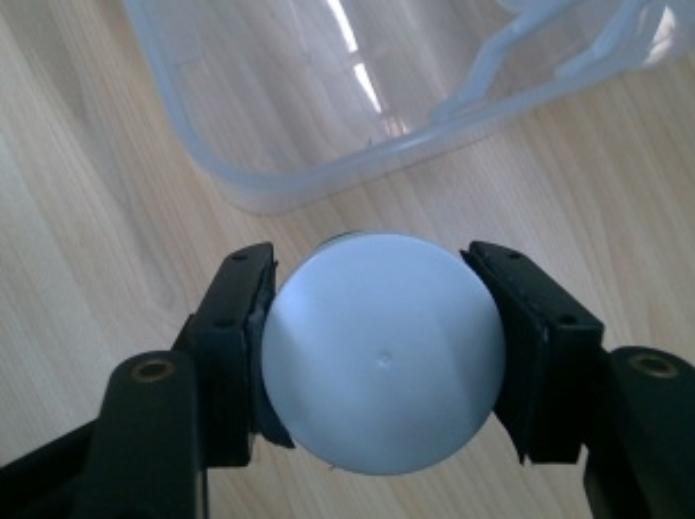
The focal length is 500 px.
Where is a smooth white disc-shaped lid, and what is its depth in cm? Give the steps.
Pixel: (386, 340)
Endpoints: (263, 355), (504, 355)
Size in pixels = 504 − 263 = 241 px
Physical size ≈ 3.7 cm
Distance from the camera = focal length × physical size / size in pixels = 500 × 3.7 / 241 = 7.7 cm
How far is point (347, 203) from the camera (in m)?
0.27
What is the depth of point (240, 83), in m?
0.26
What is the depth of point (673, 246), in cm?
29.1
